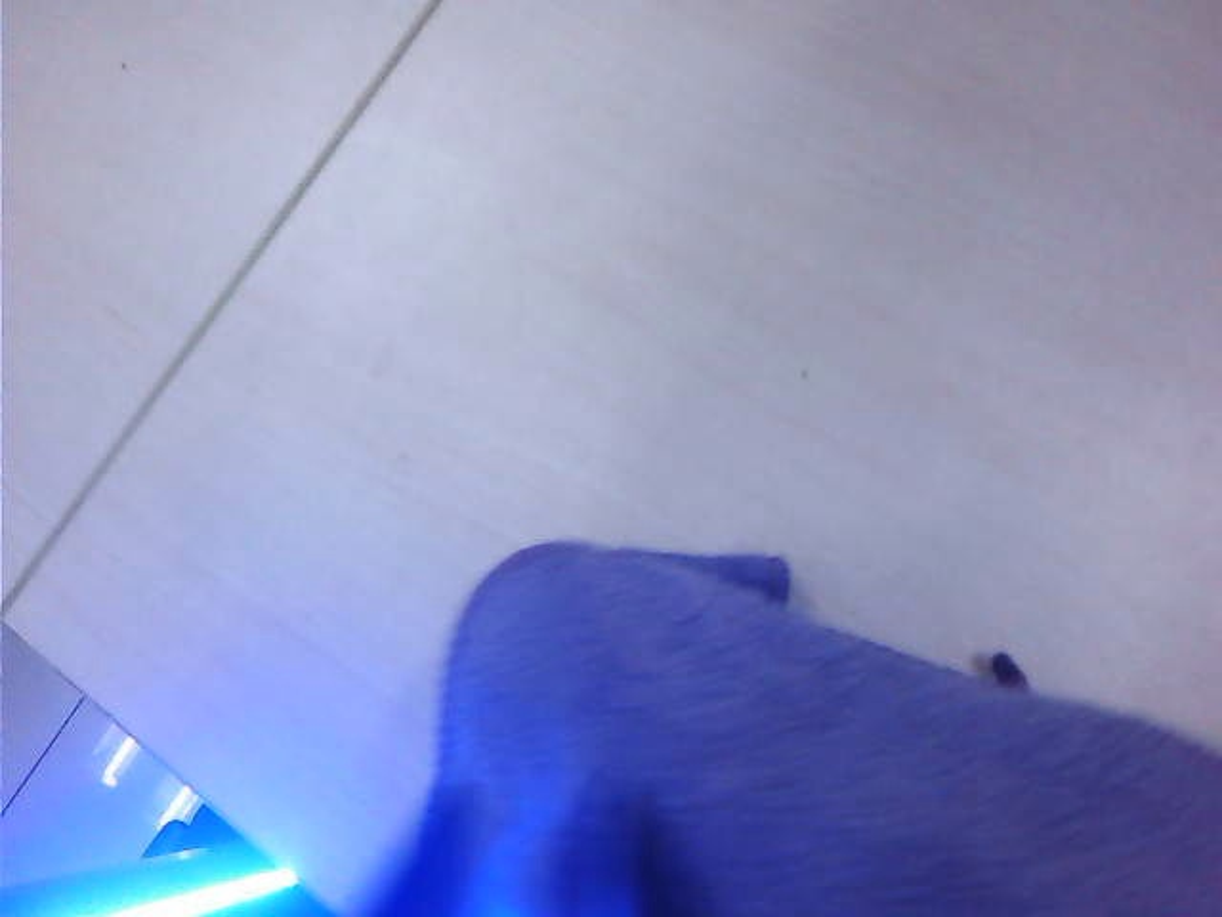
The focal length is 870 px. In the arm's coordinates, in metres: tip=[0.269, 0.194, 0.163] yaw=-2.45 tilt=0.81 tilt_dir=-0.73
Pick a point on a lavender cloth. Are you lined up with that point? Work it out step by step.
Lavender cloth: at (802, 747)
Spot straight below the gripper: (655, 737)
Gap right in the image ≈ 0.032 m
Gap up in the image ≈ -0.001 m
Image right, in the arm's axes = (cos(yaw), sin(yaw)) = (cos(-2.45), sin(-2.45)) = (-0.770, -0.638)
Image up, in the arm's axes = (-sin(yaw), cos(yaw)) = (0.638, -0.770)
Move = gap right × image right + gap up × image up = 0.032 × (-0.770, -0.638) + (-0.001) × (0.638, -0.770) = (-0.025, -0.020) m
Goal = tip + move = (0.269, 0.194) + (-0.025, -0.020) = (0.244, 0.174) m
Distance to move = √((-0.025)² + (-0.020)²) = 0.032 m
Lined up (within 0.02 m)? 0.032 ≥ 0.02, so no
